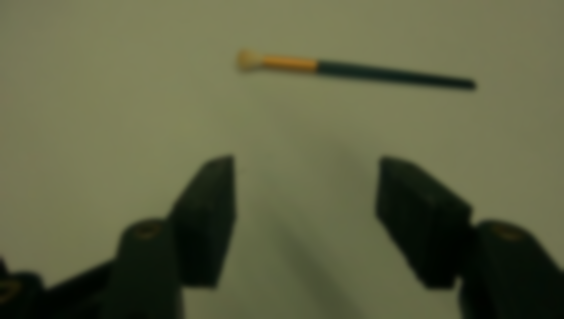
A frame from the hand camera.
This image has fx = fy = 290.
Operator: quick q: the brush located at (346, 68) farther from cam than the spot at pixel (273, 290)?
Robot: Yes
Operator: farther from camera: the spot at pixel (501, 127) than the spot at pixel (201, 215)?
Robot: Yes
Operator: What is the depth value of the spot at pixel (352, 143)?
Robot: 17.4 cm
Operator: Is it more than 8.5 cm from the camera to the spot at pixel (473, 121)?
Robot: Yes
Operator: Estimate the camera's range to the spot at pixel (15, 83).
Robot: 18.1 cm
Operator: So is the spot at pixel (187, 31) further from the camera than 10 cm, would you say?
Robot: Yes
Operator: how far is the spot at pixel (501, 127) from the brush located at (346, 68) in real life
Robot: 10.5 cm
